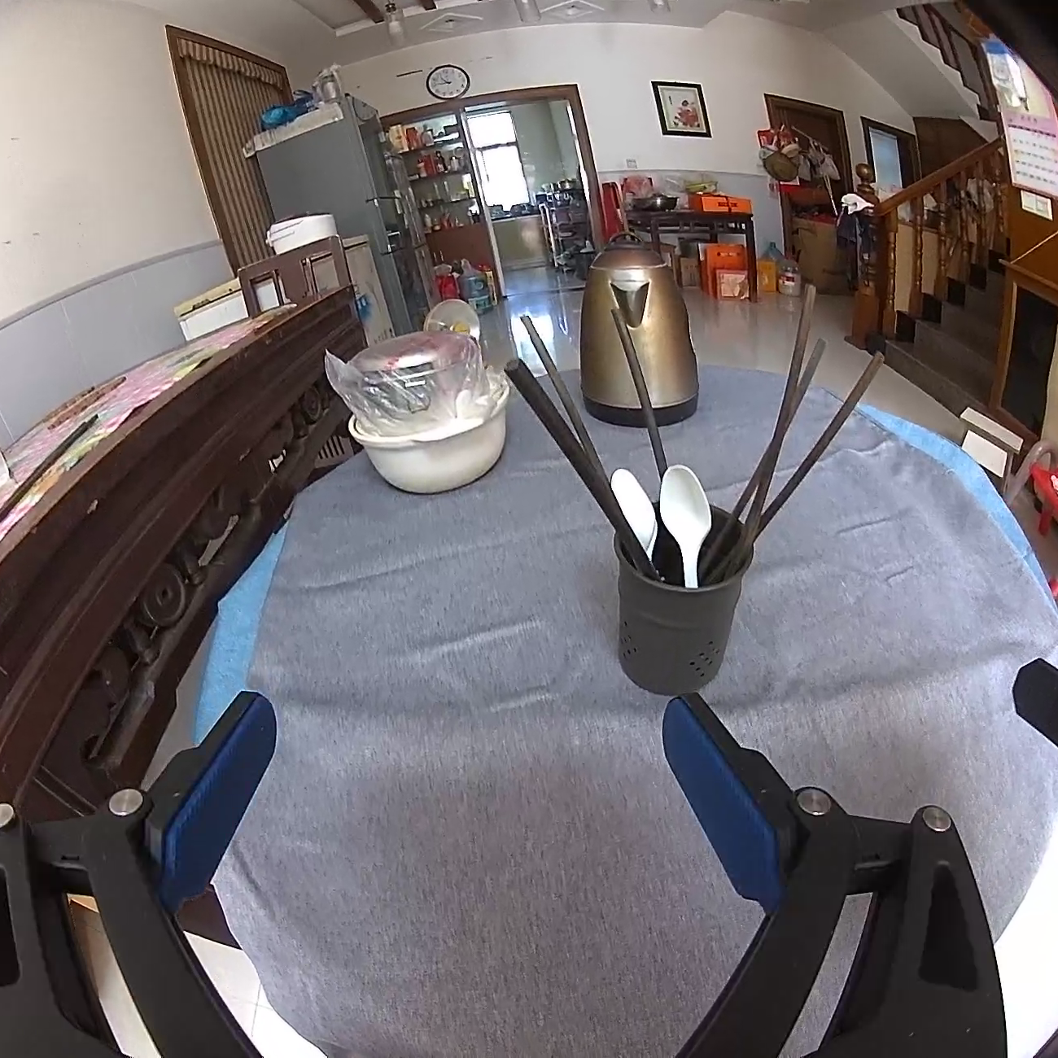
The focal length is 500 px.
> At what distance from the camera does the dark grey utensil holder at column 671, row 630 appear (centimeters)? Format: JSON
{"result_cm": 26.1}
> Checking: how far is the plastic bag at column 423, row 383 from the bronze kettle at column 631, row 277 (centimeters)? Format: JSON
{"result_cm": 27.1}
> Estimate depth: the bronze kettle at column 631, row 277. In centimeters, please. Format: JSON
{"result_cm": 47.7}
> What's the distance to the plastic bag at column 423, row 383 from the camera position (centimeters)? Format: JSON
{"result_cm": 46.2}
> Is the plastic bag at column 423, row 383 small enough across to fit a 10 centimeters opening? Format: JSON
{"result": false}
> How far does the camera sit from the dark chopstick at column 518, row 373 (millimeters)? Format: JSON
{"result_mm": 163}
